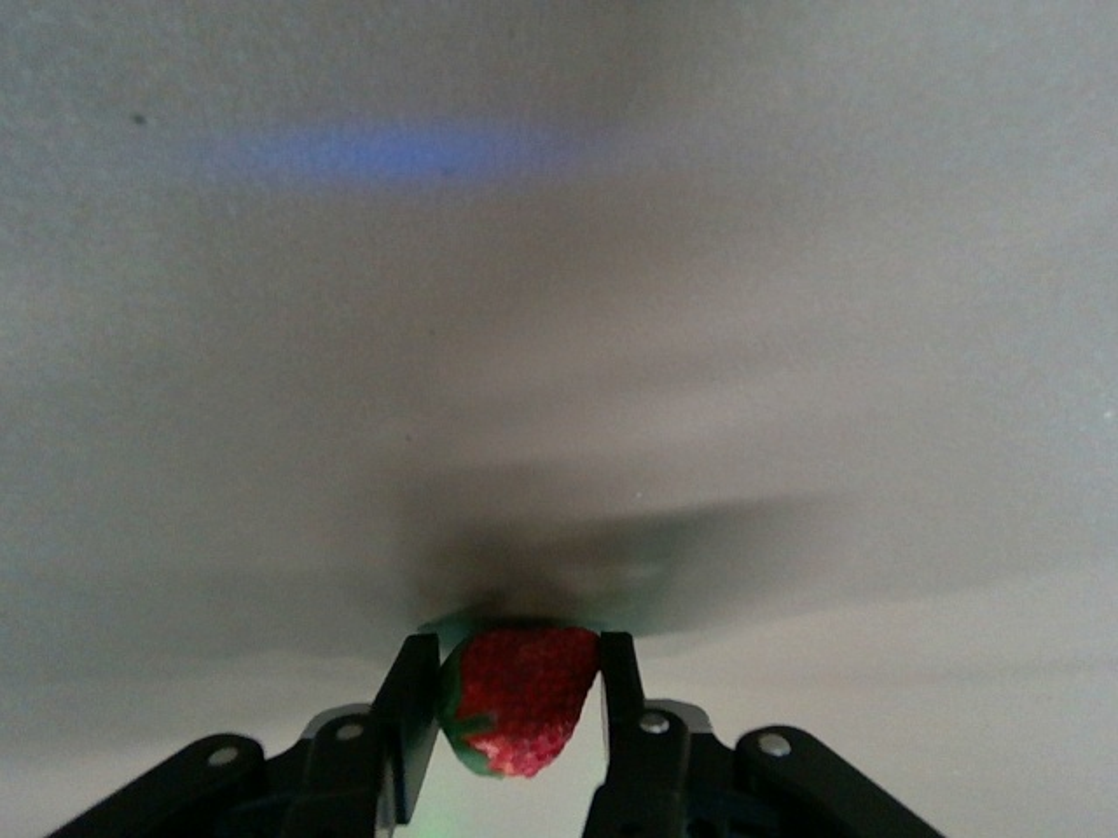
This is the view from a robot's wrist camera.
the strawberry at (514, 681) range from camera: 13.5 cm
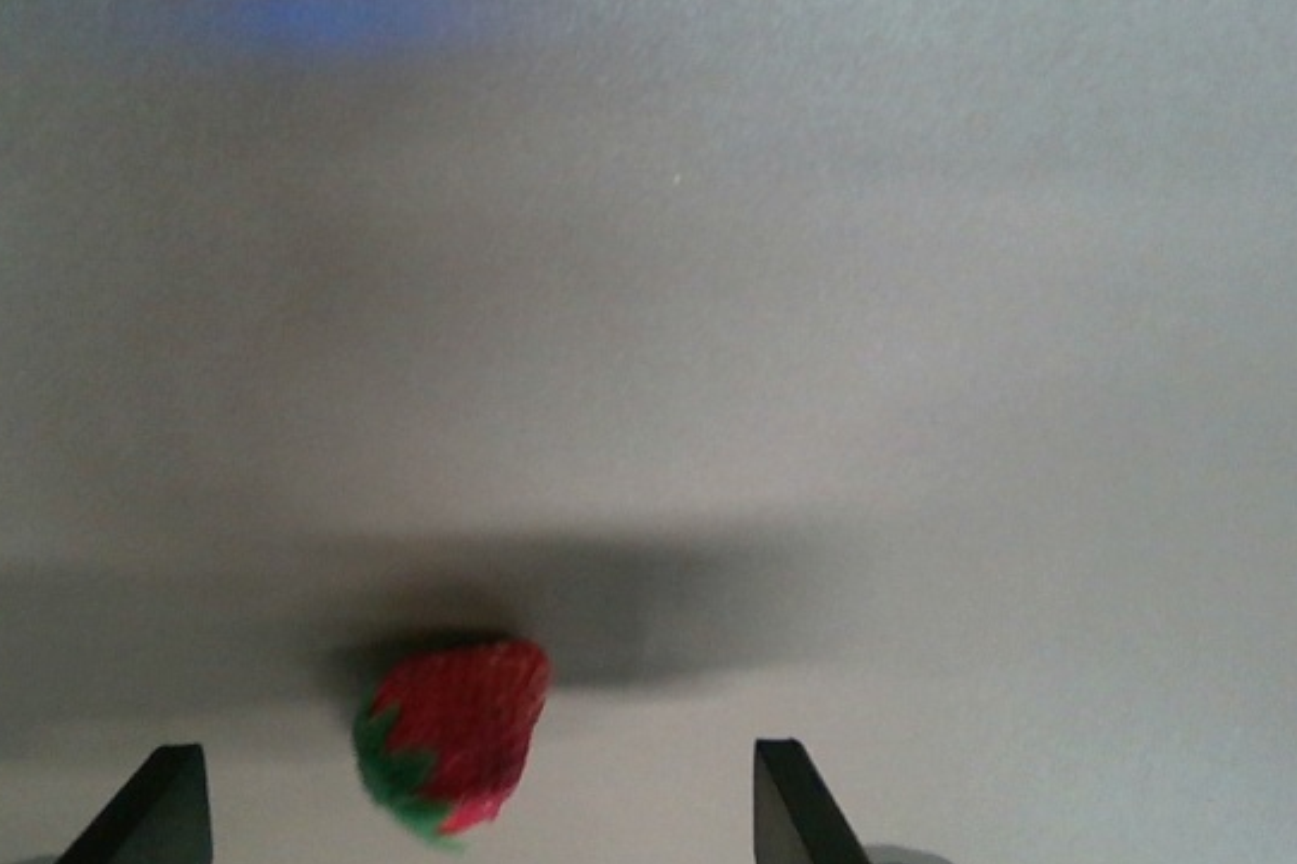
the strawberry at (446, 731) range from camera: 14.9 cm
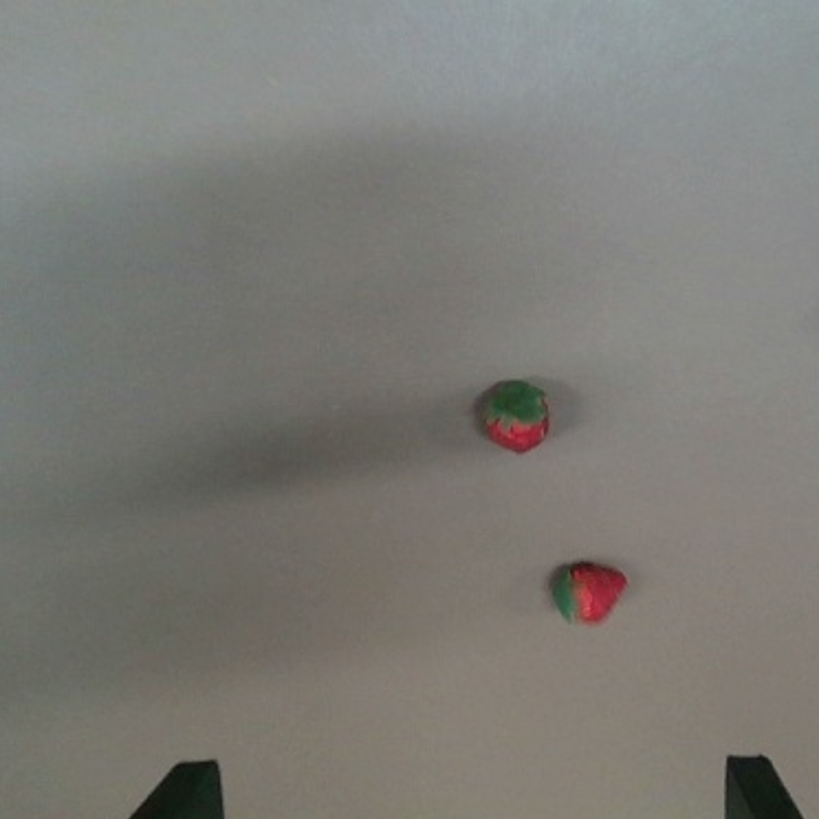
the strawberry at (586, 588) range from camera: 44.6 cm
